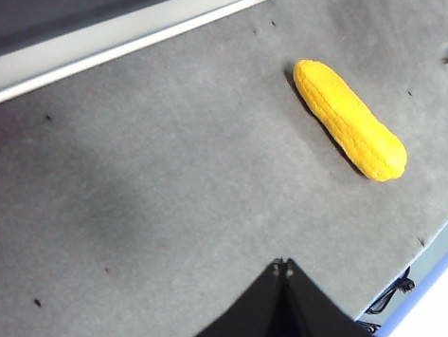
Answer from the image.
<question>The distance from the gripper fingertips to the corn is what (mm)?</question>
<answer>273 mm</answer>
